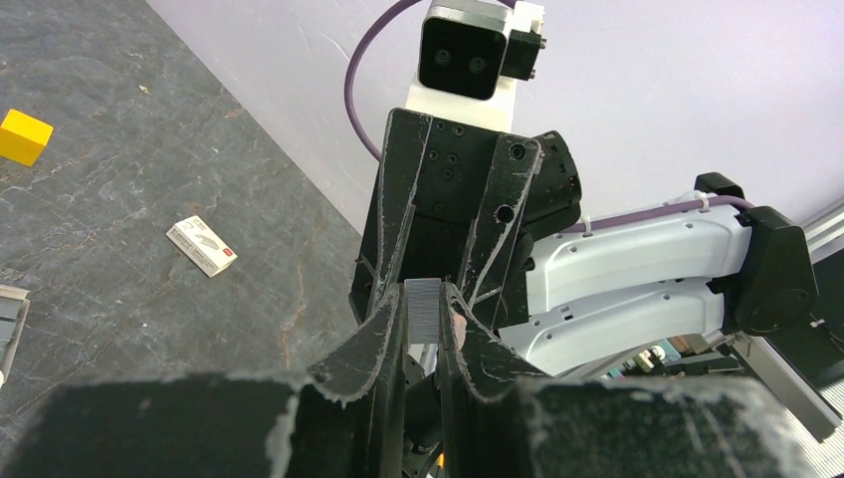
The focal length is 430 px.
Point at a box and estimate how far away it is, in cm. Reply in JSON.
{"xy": [191, 234], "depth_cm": 38.2}
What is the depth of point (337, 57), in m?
0.651
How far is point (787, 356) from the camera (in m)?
0.776
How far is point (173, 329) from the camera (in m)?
0.328
